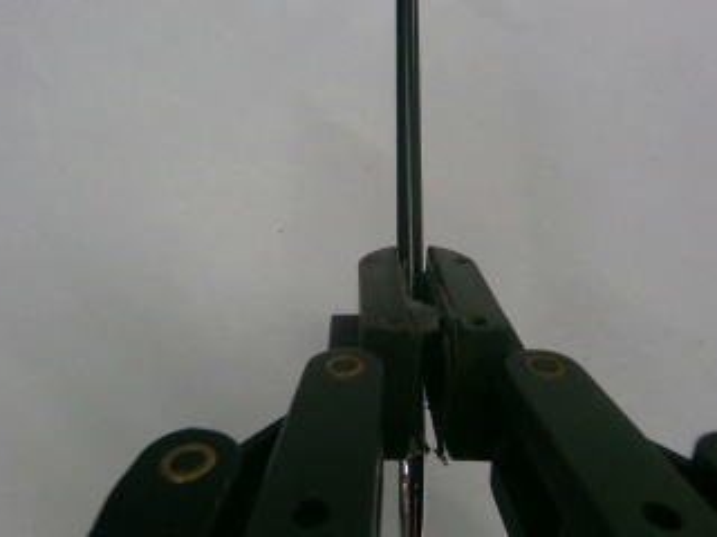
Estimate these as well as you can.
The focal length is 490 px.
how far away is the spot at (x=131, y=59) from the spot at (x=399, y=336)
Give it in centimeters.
My estimate is 20.1 cm.
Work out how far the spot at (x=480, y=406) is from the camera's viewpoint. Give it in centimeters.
Approximately 7.6 cm.
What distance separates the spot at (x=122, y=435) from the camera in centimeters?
16.9 cm from the camera.
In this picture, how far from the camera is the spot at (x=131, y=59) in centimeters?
Somewhere near 21.3 cm.
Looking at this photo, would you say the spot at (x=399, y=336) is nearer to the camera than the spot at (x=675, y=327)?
Yes
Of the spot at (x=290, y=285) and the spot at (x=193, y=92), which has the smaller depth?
The spot at (x=290, y=285) is the nearer one.
